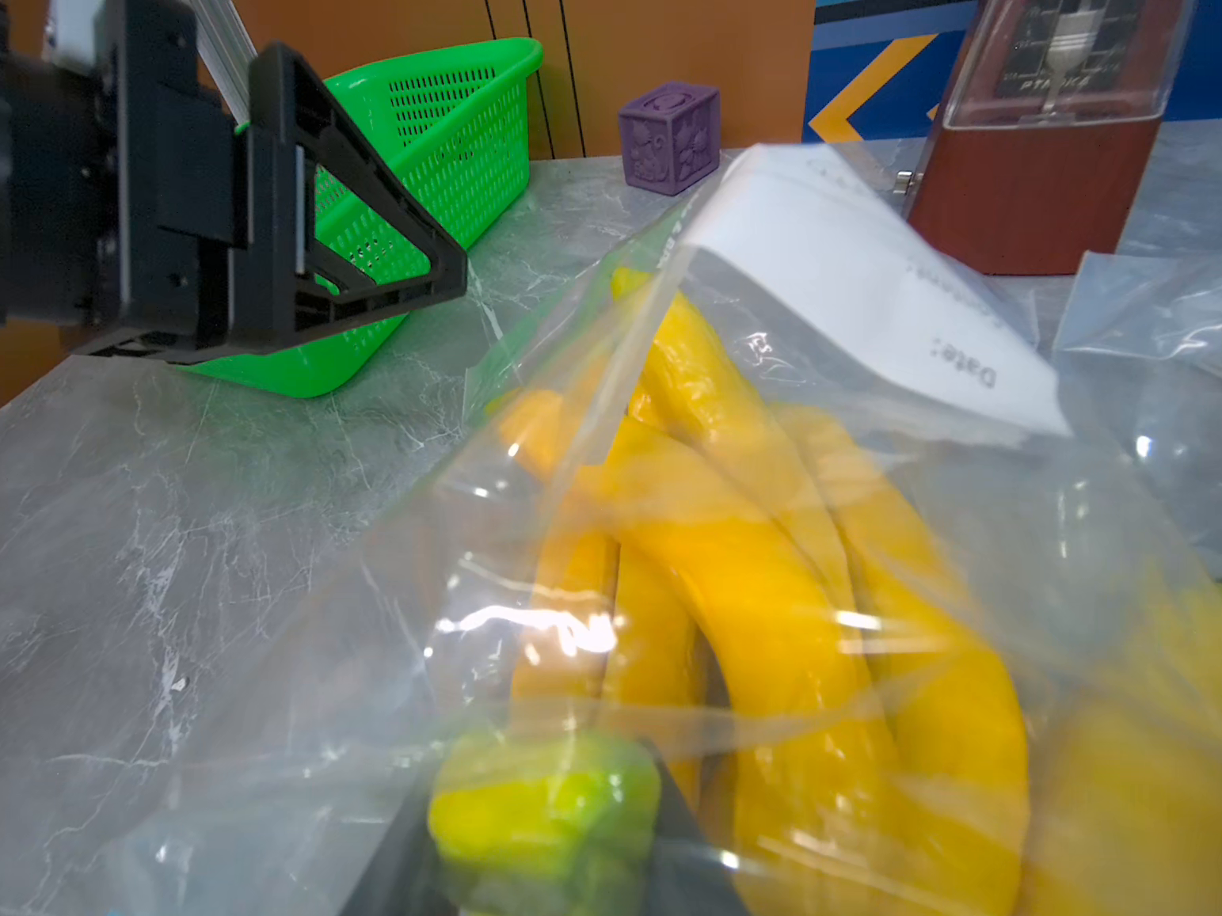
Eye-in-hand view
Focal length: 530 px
the purple cube at pixel column 670, row 123 width across:
0.08 m.
the green basket at pixel column 448, row 150 z-depth:
0.38 m.
